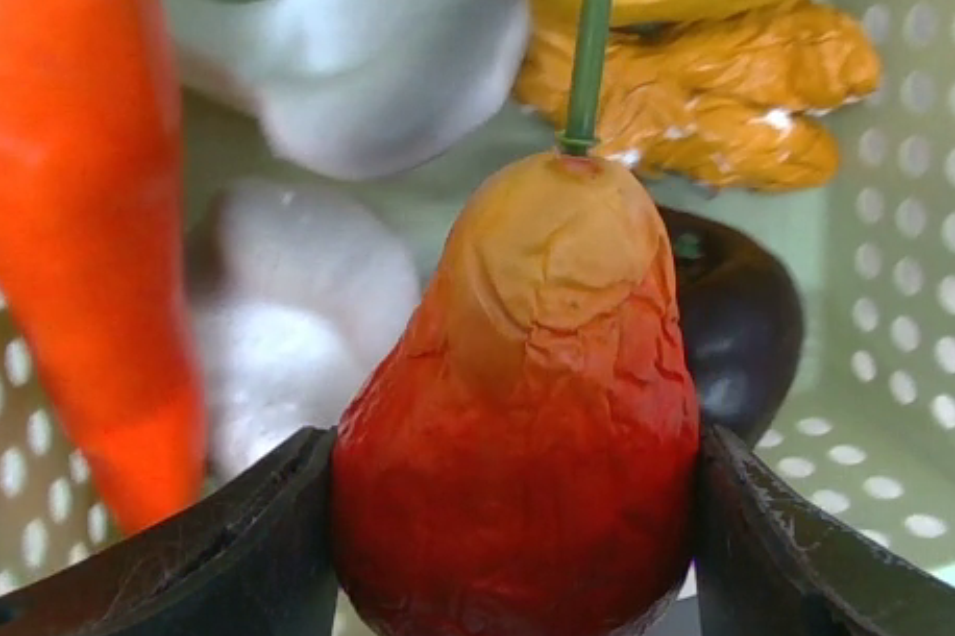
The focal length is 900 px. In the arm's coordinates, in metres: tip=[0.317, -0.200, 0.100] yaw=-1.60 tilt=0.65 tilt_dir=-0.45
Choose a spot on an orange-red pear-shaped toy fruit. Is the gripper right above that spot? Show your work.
Orange-red pear-shaped toy fruit: pixel (520, 428)
Spot straight below the gripper: (523, 442)
Gap right in the image ≈ -0.007 m
Gap up in the image ≈ 0.016 m
Image right, in the arm's axes = (cos(yaw), sin(yaw)) = (cos(-1.60), sin(-1.60)) = (-0.029, -1.000)
Image up, in the arm's axes = (-sin(yaw), cos(yaw)) = (1.000, -0.029)
Move = gap right · image right + gap up · image up = -0.007 · (-0.029, -1.000) + 0.016 · (1.000, -0.029) = (0.016, 0.007) m
Goal = tip + move = (0.317, -0.200) + (0.016, 0.007) = (0.333, -0.193) m
Distance to move = √(0.016² + 0.007²) = 0.017 m
Lined up (within 0.02 m)? 0.017 < 0.02, so yes
